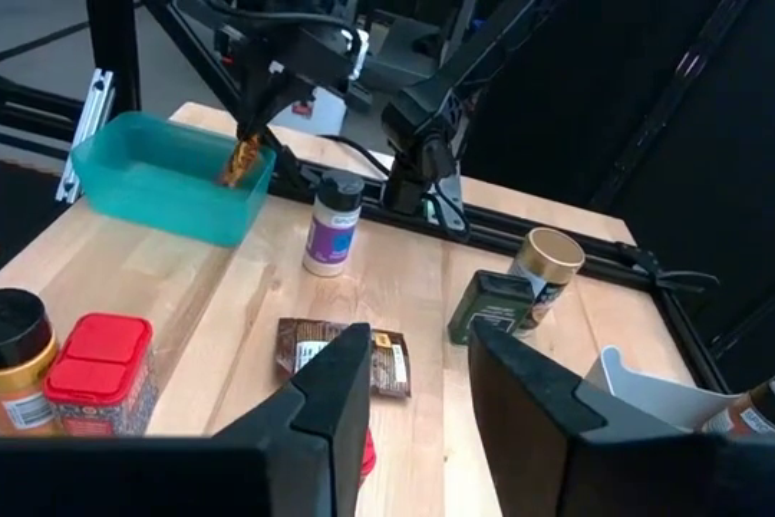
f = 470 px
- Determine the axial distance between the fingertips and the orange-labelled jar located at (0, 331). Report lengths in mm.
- 131 millimetres ahead.
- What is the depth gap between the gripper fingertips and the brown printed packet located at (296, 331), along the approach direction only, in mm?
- Close to 288 millimetres.
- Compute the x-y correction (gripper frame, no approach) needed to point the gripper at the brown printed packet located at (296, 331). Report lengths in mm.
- Go 85 millimetres to the left and 158 millimetres down.
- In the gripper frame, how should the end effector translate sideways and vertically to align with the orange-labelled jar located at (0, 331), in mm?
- To line the gripper up with the orange-labelled jar located at (0, 331) in its own frame, it should move 221 millimetres to the left and 71 millimetres down.
